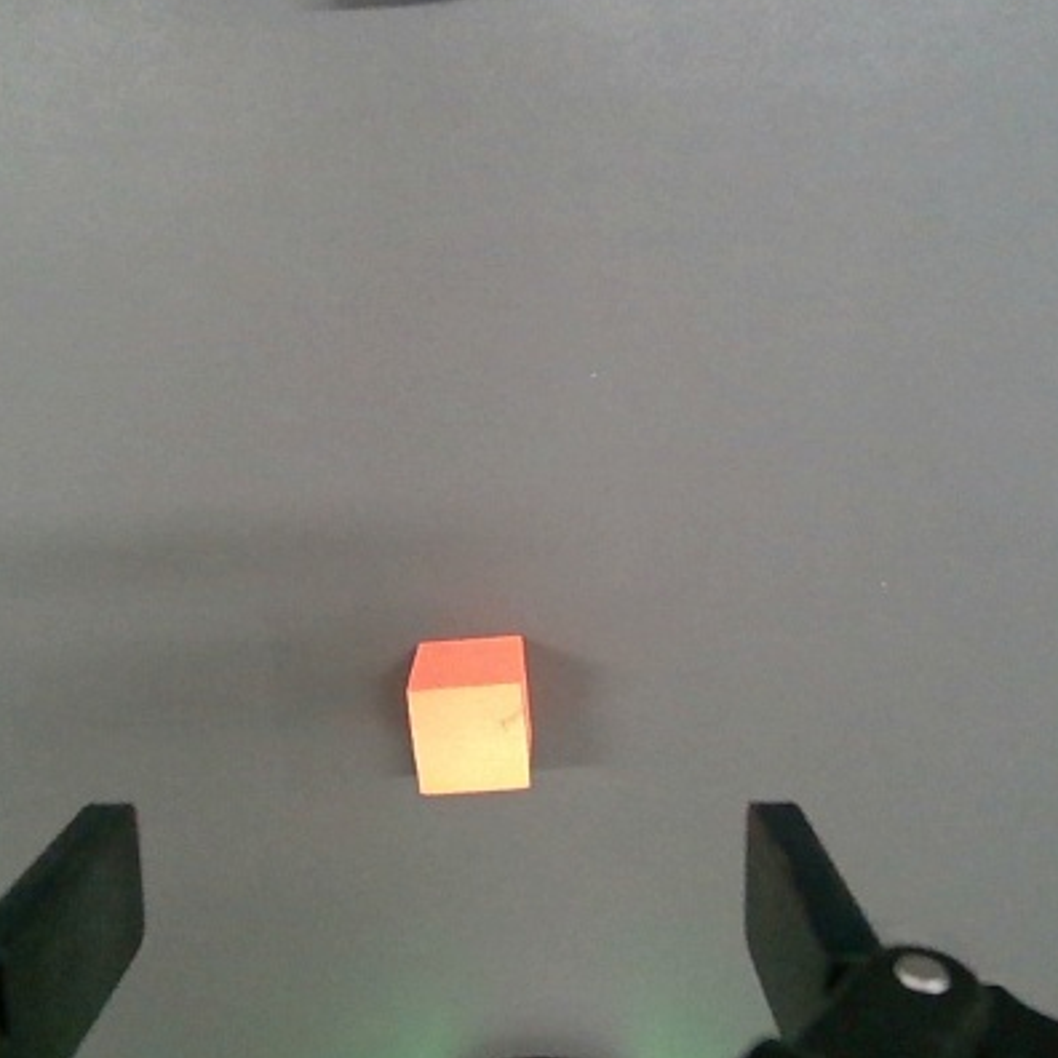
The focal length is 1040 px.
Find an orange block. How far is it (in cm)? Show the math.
Location: (468, 698)
Endpoints: (463, 639), (475, 791)
Apparent size = sqrt((475 - 463)**2 + (791 - 639)**2) = 152 px
Real size ~ 8.4 cm
Distance = focal length * real size / apparent size = 1040 * 8.4 / 152 = 57.5 cm
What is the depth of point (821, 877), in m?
0.13
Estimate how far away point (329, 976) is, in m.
0.67
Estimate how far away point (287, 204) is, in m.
0.54
